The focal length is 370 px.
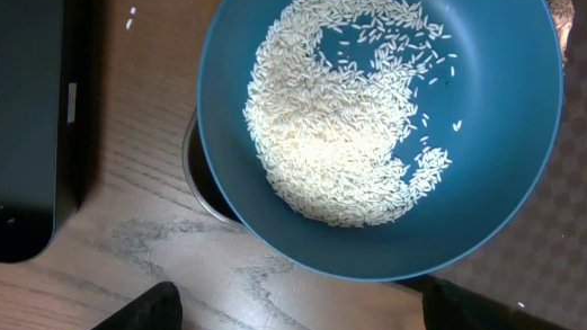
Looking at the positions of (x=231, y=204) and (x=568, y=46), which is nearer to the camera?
(x=231, y=204)

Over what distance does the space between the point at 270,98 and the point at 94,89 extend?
0.112 m

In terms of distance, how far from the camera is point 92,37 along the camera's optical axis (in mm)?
228

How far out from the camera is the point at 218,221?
254 mm

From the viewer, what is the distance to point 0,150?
0.234 meters

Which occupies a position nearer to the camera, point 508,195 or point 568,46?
point 508,195

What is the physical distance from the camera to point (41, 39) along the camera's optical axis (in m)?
0.224

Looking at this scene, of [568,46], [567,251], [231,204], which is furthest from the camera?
[567,251]

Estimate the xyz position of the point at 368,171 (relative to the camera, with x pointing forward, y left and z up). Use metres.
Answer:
(0.243, -0.050, -0.005)

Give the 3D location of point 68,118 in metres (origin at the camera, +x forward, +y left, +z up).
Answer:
(0.210, 0.127, 0.026)

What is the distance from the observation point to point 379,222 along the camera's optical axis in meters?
0.248

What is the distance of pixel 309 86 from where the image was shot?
22.9 cm

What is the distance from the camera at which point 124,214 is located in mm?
249

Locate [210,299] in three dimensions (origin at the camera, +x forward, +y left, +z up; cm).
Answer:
(26.4, 6.0, -9.7)

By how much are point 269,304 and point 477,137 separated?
0.614 ft

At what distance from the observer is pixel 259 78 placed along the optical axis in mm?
226

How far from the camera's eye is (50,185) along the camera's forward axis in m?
0.240

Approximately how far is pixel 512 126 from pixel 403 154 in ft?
0.221

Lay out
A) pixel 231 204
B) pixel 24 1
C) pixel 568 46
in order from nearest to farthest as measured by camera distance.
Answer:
1. pixel 231 204
2. pixel 24 1
3. pixel 568 46

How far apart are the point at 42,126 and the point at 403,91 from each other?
0.231m

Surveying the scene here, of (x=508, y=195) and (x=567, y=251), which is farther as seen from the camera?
(x=567, y=251)

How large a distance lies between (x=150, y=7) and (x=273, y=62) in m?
0.082

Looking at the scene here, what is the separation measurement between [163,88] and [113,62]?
0.111 feet
